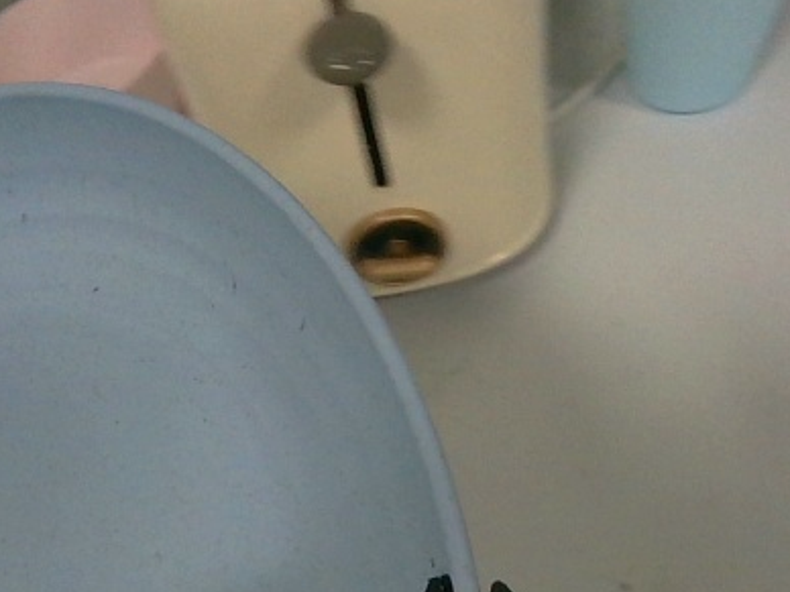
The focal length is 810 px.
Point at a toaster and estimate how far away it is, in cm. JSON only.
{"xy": [363, 53], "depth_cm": 22.2}
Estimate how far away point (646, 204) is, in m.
0.35
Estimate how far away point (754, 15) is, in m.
0.33
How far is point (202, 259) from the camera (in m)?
0.14
